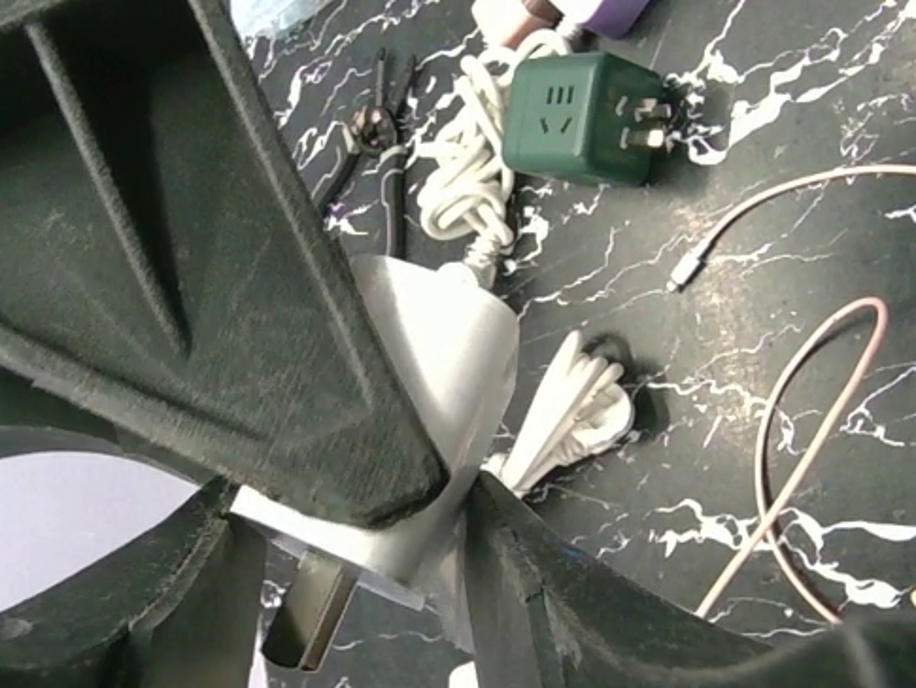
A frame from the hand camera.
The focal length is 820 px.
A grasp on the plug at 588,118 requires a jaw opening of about 0.079m.
